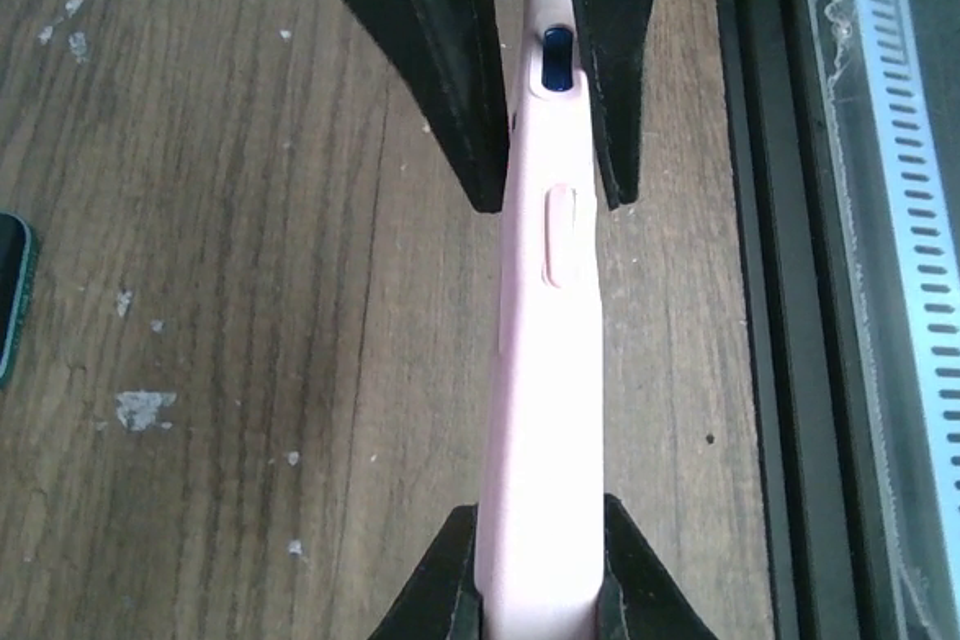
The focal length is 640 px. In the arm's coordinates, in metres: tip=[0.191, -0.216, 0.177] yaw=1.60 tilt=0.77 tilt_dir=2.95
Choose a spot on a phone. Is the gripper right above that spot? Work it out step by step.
Phone: at (17, 234)
Spot straight below the gripper: (533, 538)
Error right in the image ≈ -0.166 m
Error up in the image ≈ 0.105 m
Image right, in the arm's axes = (cos(yaw), sin(yaw)) = (cos(1.60), sin(1.60)) = (-0.029, 1.000)
Image up, in the arm's axes = (-sin(yaw), cos(yaw)) = (-1.000, -0.029)
Move = error right · image right + error up · image up = -0.166 · (-0.029, 1.000) + 0.105 · (-1.000, -0.029) = (-0.100, -0.169) m
New position = tip + move = (0.191, -0.216) + (-0.100, -0.169) = (0.091, -0.385) m
Length of the move = √((-0.100)² + (-0.169)²) = 0.196 m
Lined up (within 0.02 m)? 0.196 ≥ 0.02, so no
